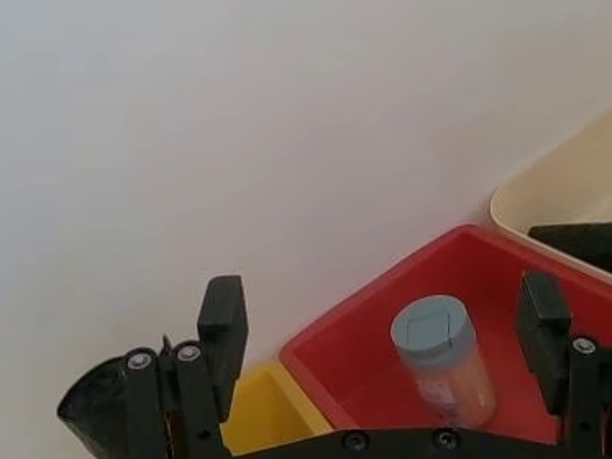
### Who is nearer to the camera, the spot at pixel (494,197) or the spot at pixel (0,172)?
Checking the spot at pixel (494,197) against the spot at pixel (0,172), the one with less depth is the spot at pixel (0,172).

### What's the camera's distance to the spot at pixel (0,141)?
From where the picture was taken, the spot at pixel (0,141) is about 37.1 cm away.

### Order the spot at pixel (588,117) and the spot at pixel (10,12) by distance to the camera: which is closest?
Between the spot at pixel (588,117) and the spot at pixel (10,12), the one that comes first in depth is the spot at pixel (10,12).

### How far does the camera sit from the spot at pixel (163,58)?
As far as I can tell, the spot at pixel (163,58) is 39.6 cm from the camera.

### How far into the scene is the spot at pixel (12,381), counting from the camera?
The spot at pixel (12,381) lies at roughly 40.7 cm from the camera.

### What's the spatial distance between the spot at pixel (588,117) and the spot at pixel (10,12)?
The 3D distance between the spot at pixel (588,117) and the spot at pixel (10,12) comes to 45.4 cm.

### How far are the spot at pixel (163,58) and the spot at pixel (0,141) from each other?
A string stretched from the spot at pixel (163,58) to the spot at pixel (0,141) would measure 10.1 cm.

